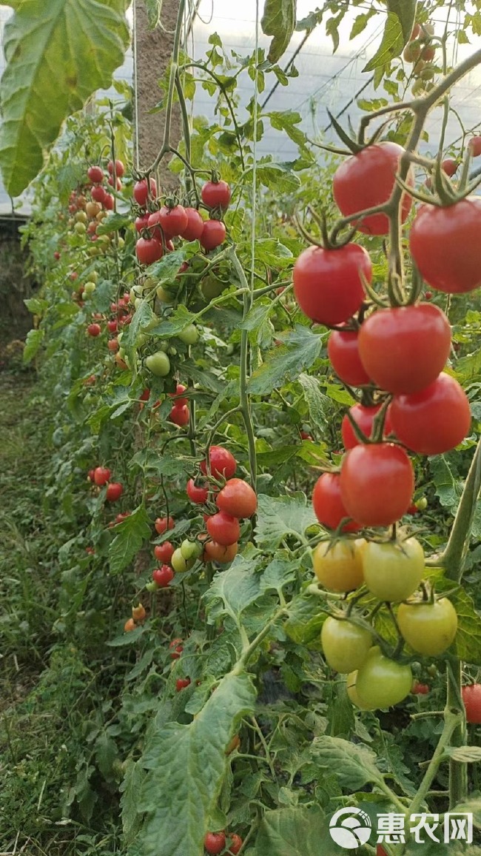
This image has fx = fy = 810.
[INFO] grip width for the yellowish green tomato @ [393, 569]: 2.7 cm
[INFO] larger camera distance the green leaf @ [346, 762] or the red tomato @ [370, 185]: the green leaf
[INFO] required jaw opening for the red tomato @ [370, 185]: 3.3 cm
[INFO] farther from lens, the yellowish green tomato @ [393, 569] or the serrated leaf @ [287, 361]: the serrated leaf
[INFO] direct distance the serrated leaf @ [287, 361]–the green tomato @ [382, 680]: 20.1 cm
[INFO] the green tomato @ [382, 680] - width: 2.5 cm
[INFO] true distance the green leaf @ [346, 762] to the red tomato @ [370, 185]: 30.6 cm
